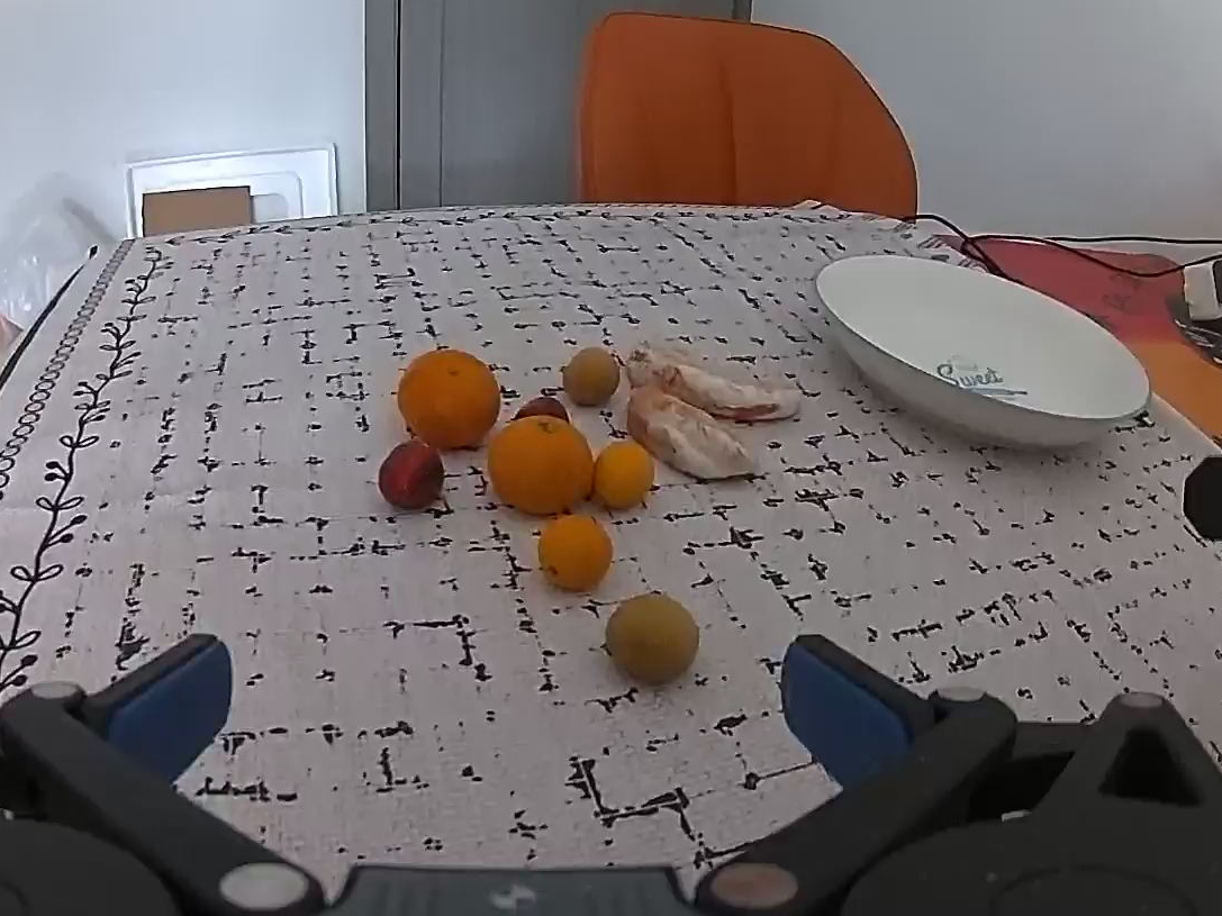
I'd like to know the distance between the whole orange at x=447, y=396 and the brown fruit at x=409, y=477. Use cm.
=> 4.5 centimeters
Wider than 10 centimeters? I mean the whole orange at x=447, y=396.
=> no
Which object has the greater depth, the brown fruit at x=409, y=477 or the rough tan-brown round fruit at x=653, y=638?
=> the brown fruit
